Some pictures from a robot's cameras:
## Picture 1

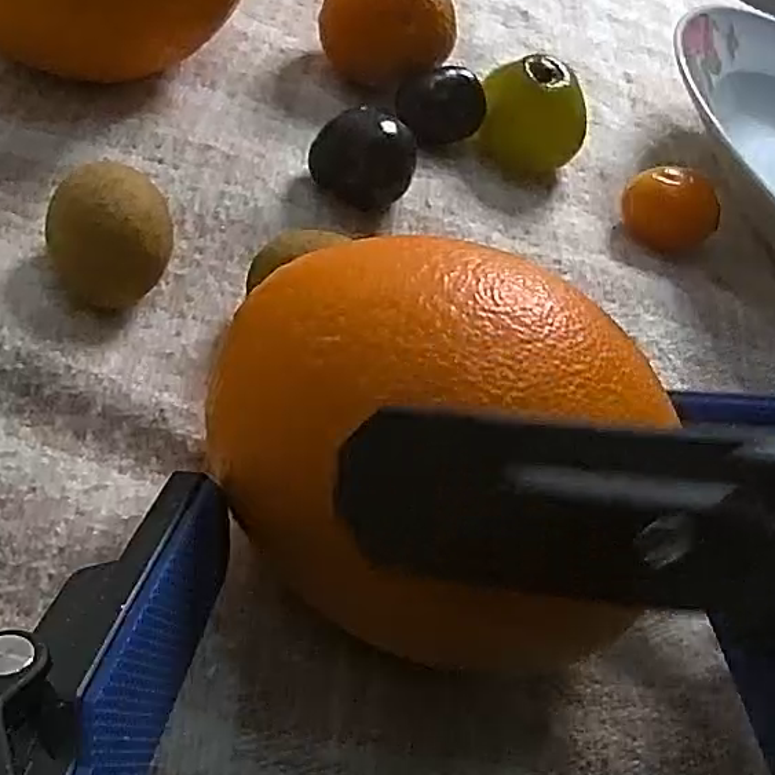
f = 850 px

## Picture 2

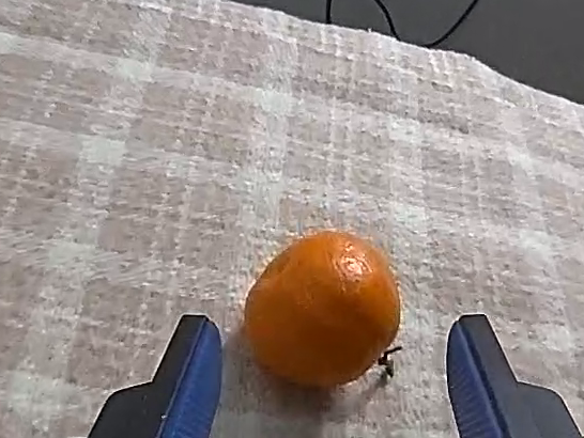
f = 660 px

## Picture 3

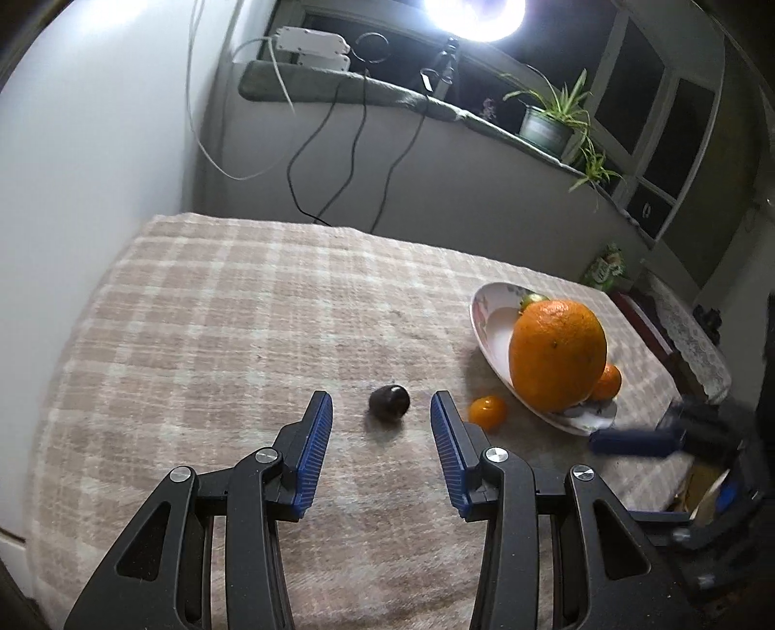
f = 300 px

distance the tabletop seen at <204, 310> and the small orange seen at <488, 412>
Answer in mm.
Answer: About 213 mm.
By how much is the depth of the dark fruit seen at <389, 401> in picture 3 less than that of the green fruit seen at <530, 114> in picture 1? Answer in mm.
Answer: 62 mm.
